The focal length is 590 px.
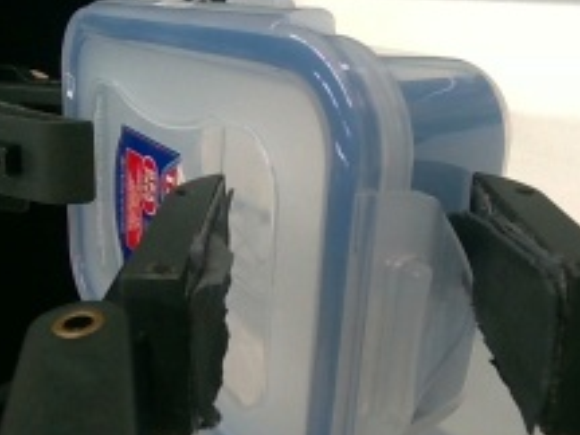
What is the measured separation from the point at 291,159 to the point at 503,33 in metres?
0.235

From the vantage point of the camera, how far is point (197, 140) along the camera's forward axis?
0.106 m

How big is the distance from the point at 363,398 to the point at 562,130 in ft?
0.705

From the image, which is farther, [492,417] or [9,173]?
[492,417]

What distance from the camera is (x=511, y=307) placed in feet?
0.264

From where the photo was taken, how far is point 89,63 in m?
0.158

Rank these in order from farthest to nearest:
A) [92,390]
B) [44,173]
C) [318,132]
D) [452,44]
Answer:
[452,44], [44,173], [318,132], [92,390]

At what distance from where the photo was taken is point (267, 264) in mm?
89

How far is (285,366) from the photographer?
0.089 meters

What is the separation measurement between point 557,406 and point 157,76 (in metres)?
0.093

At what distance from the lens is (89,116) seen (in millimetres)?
164

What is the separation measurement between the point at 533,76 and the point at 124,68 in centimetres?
20.3

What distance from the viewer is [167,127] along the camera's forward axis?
118 millimetres

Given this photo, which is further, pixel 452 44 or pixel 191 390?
pixel 452 44

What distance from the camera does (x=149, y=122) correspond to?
0.420 feet

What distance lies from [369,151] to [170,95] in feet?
0.183

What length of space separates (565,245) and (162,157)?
0.082 metres

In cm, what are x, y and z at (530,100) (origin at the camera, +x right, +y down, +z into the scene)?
(11.2, -5.5, 26.8)

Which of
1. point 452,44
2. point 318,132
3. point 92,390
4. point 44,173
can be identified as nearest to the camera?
point 92,390

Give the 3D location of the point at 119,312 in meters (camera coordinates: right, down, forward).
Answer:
(-0.019, 0.010, 0.065)

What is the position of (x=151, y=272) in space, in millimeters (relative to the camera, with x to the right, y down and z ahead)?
(-16, 6, 68)

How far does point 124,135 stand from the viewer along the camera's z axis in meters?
0.145
